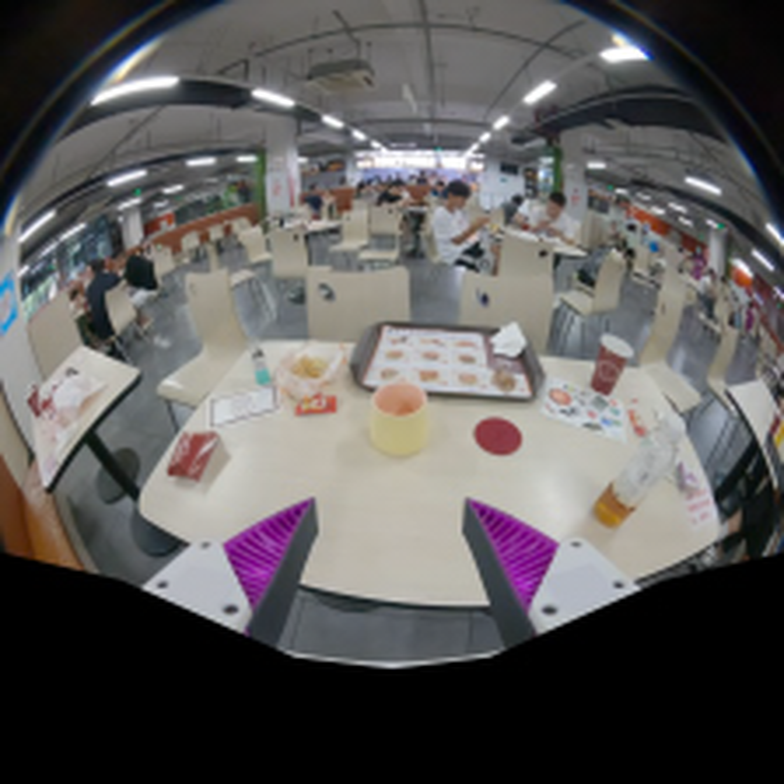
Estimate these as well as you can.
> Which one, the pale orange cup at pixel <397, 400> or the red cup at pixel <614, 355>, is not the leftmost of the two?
The red cup
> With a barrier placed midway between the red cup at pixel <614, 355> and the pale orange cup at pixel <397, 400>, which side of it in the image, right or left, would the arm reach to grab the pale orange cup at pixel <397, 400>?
Left
